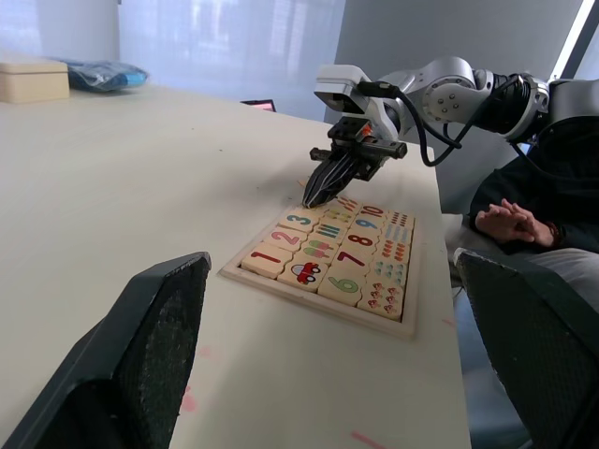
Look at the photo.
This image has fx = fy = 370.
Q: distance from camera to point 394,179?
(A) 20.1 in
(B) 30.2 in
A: (A) 20.1 in
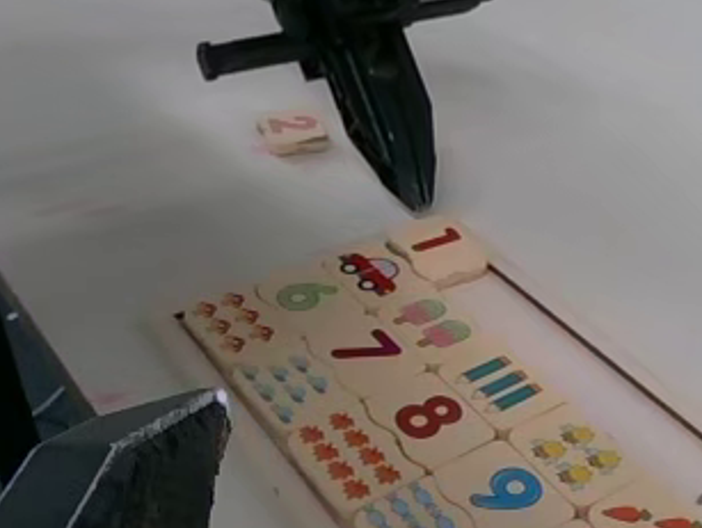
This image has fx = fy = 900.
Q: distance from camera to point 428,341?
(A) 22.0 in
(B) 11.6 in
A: (B) 11.6 in
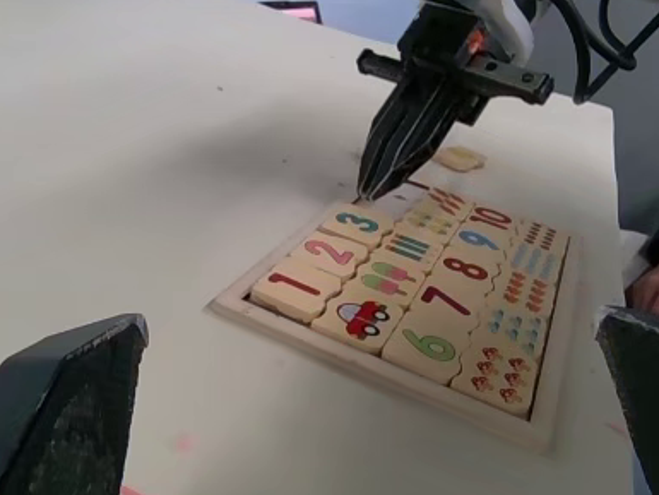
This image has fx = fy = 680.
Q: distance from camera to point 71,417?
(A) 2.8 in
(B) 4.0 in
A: (A) 2.8 in
